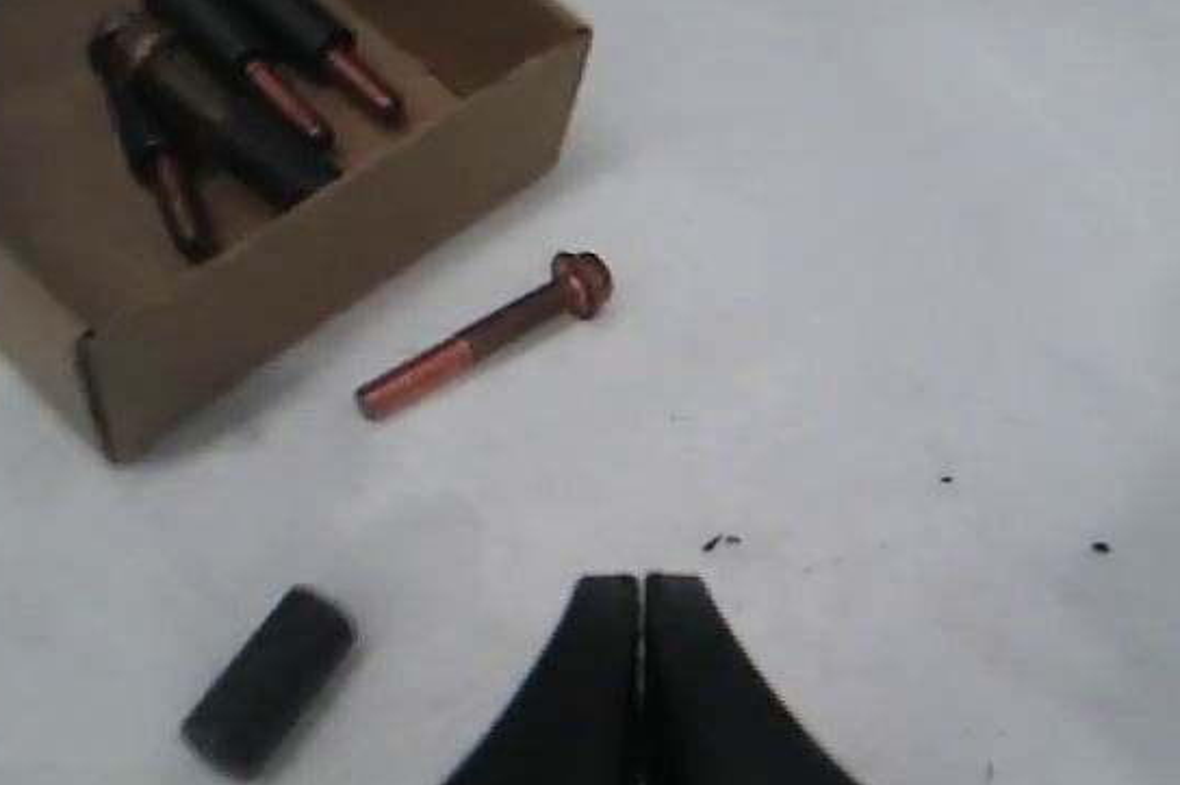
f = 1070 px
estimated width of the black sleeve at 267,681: 2.0 cm.
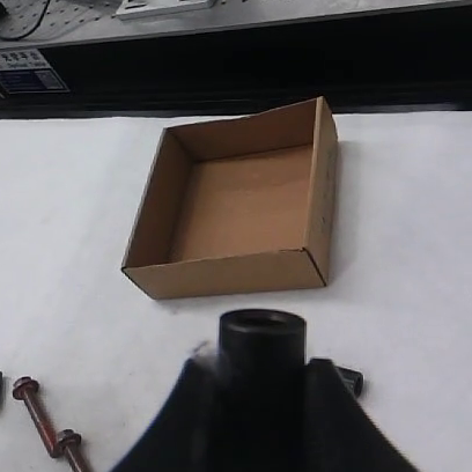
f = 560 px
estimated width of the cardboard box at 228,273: 15.9 cm.
